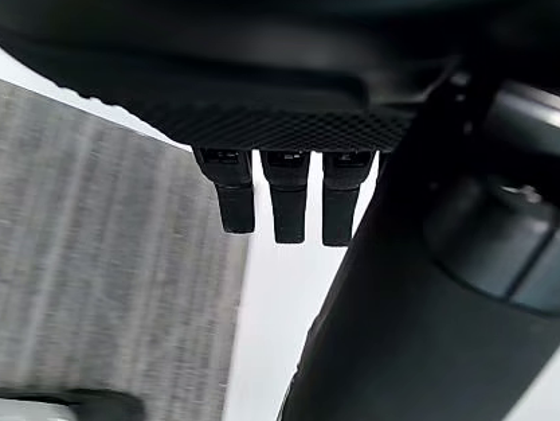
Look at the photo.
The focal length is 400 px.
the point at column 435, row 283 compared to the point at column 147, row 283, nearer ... point at column 435, row 283
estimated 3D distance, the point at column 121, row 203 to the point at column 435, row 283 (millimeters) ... 651
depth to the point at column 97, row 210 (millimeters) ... 626
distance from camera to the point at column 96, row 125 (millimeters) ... 665
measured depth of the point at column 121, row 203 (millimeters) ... 645
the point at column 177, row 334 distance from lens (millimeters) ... 616
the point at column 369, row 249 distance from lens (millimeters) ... 56
